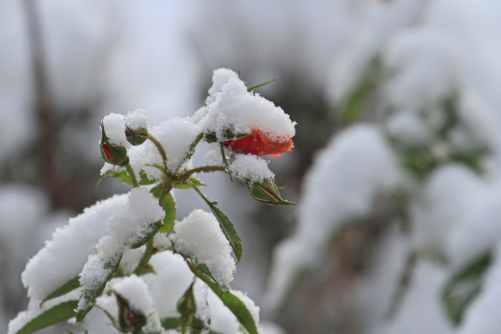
[INFO] the unopened bud at (x=268, y=194) width, estimated: 0.4 inches
[INFO] the unopened bud at (x=268, y=194) camera range: 9.6 inches
[INFO] true length of the unopened bud at (x=268, y=194): 0.8 inches
